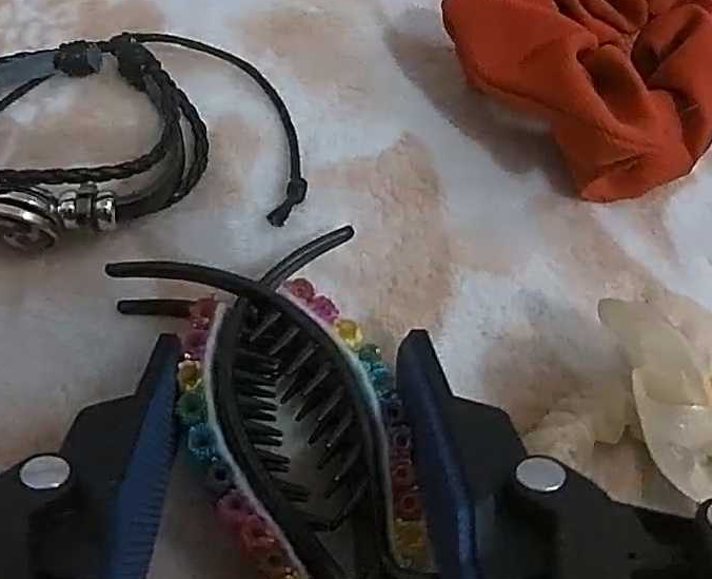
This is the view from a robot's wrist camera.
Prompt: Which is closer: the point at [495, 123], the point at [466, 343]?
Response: the point at [466, 343]

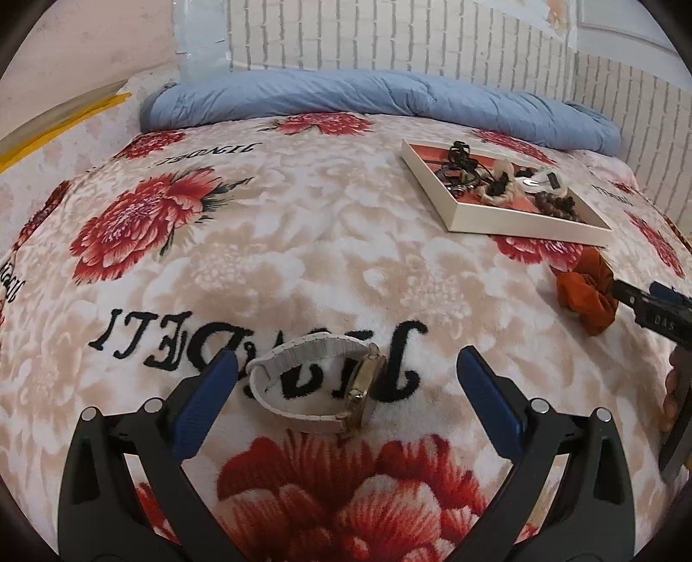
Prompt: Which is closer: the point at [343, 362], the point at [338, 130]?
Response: the point at [343, 362]

